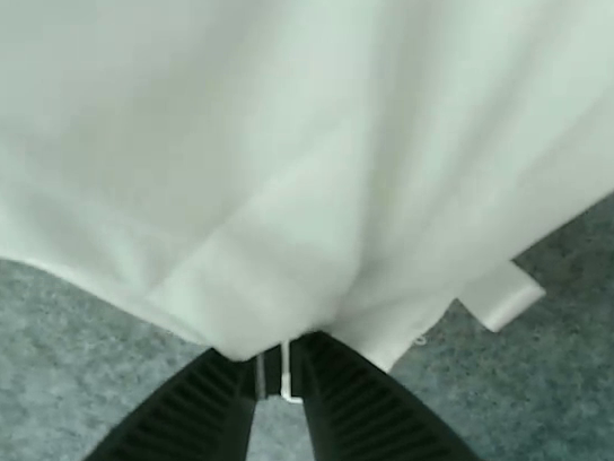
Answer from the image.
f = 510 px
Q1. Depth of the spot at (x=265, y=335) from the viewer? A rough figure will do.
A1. approx. 6 inches

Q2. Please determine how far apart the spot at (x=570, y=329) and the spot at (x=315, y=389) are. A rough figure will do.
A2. approx. 3 inches

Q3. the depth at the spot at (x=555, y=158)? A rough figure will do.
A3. approx. 6 inches

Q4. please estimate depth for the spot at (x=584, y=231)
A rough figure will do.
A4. approx. 5 inches

